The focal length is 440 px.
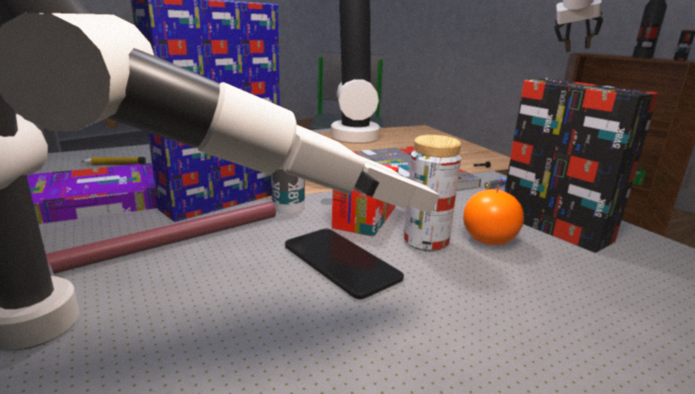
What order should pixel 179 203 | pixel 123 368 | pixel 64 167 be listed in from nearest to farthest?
pixel 123 368, pixel 179 203, pixel 64 167

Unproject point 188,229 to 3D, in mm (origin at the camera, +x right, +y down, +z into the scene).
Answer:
(-210, 43, 585)

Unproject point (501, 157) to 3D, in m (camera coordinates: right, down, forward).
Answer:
(0.360, -0.093, 1.036)

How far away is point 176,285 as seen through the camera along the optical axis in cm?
49.8

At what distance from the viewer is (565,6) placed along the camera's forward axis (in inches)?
40.38

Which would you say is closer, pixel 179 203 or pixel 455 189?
pixel 455 189

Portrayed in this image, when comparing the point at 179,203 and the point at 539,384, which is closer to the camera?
the point at 539,384

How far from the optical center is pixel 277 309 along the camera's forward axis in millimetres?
464

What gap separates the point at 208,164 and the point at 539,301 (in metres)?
0.478

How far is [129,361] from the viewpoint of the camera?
0.387 metres

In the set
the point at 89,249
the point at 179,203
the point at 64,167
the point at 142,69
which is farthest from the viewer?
the point at 64,167

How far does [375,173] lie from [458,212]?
428mm

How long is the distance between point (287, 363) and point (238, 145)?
21.2 centimetres

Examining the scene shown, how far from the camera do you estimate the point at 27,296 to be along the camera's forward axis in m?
0.393

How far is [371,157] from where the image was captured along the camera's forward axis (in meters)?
0.936

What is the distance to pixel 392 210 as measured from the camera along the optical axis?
71.4 cm

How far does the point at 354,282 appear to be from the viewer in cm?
50.1

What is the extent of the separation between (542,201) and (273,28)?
47.5cm

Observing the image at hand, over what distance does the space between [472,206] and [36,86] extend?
1.648ft

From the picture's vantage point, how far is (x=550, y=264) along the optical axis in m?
0.573

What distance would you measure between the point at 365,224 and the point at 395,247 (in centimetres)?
5.4

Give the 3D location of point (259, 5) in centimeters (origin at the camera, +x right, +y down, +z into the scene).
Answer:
(-12.7, -27.5, 63.9)

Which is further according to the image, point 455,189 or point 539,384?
point 455,189
